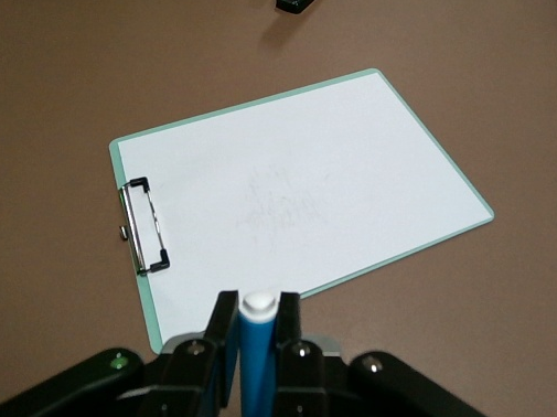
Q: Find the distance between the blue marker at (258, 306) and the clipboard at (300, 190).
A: Straight line: 25.9 centimeters.
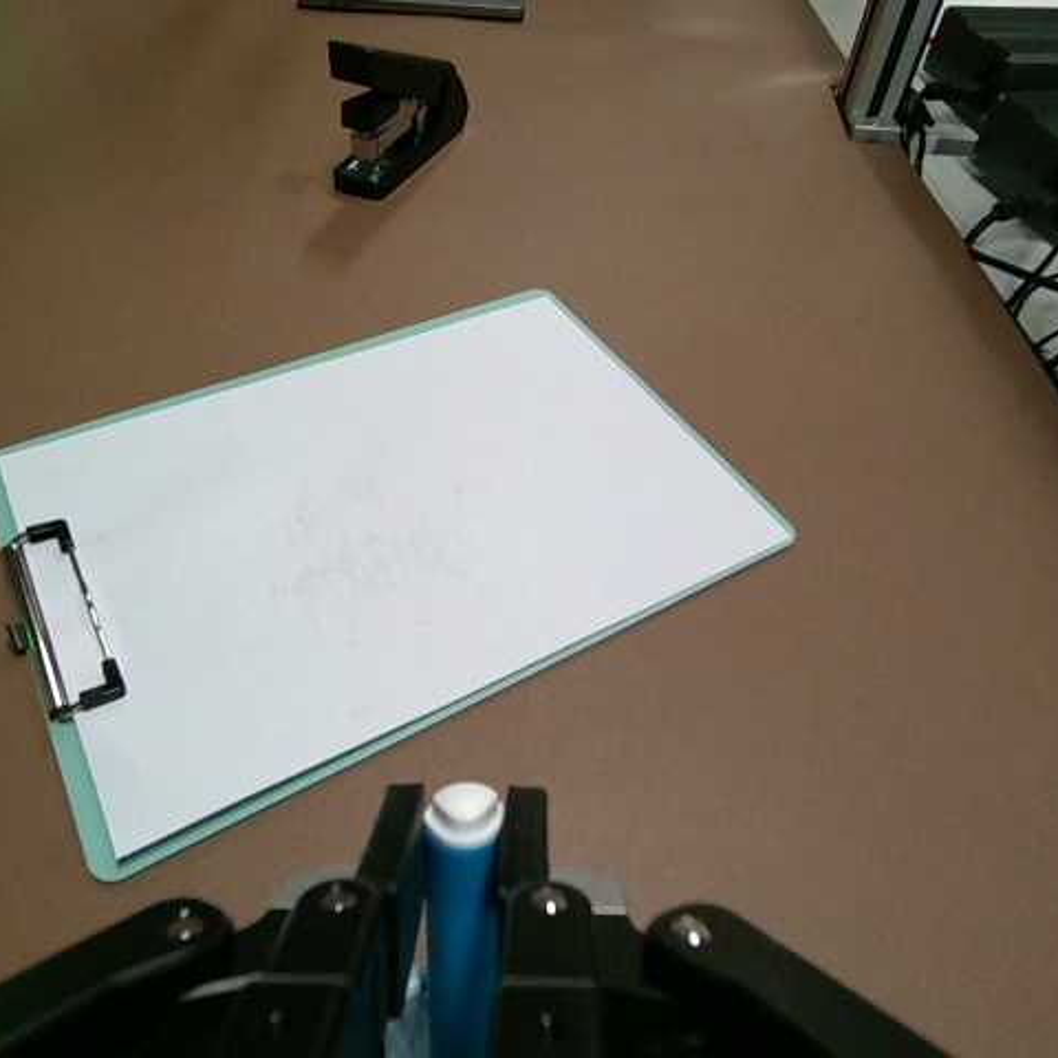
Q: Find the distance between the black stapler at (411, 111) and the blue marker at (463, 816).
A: Straight line: 55.9 centimeters.
